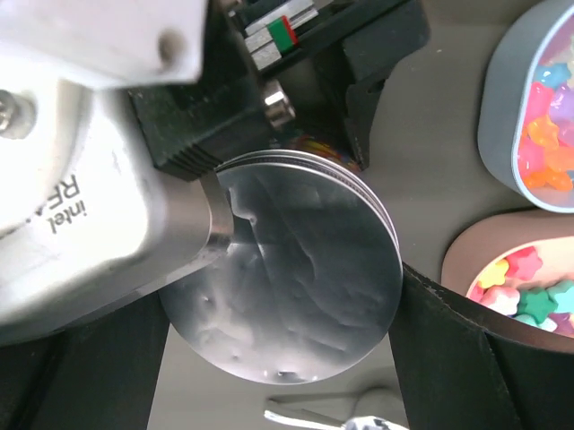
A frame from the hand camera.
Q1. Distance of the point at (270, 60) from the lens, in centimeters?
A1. Looks like 9.8 centimeters.

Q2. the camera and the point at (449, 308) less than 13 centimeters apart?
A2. yes

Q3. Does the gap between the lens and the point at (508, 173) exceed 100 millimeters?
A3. yes

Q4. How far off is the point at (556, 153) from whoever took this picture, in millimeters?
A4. The point at (556, 153) sits about 189 millimeters away.

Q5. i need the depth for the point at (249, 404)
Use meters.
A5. Looks like 0.294 meters.

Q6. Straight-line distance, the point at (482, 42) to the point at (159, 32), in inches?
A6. roughly 7.8 inches

